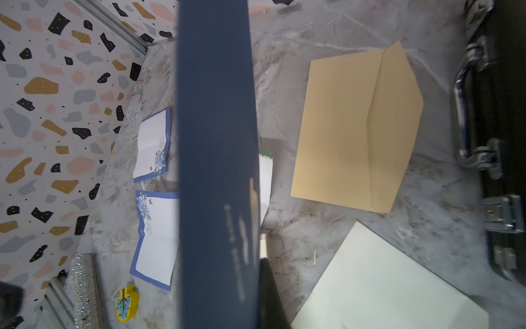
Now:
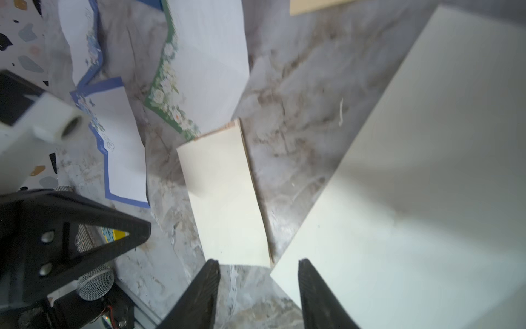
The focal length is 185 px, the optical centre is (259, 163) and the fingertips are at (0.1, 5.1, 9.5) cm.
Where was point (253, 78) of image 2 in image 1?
[267, 220]
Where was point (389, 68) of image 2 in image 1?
[338, 241]
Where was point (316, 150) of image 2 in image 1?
[300, 276]
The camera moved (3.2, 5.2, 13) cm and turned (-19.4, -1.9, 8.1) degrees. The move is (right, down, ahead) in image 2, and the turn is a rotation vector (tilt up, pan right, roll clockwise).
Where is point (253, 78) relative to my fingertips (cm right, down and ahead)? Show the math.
In image 1: (267, 220)
Lens distortion: small, but non-square pixels can throw off triangulation
Depth by eye ≈ 16.6 cm
Right of the camera ≈ -0.6 cm
Down from the camera ≈ -7.2 cm
From the fingertips = (right, down, depth) - fingertips = (-0.6, -7.2, 16.6) - (0.1, 5.1, 9.5) = (-0.7, -12.3, 7.1) cm
Is that point where the fingertips would close? no
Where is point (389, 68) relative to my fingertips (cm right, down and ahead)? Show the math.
In image 1: (338, 241)
Lens distortion: small, but non-square pixels can throw off triangulation
Depth by eye ≈ 11.8 cm
Right of the camera ≈ 8.4 cm
Down from the camera ≈ -5.6 cm
From the fingertips = (right, down, depth) - fingertips = (8.4, -5.6, 11.8) - (0.1, 5.1, 9.5) = (8.3, -10.7, 2.3) cm
Is that point where the fingertips would close? no
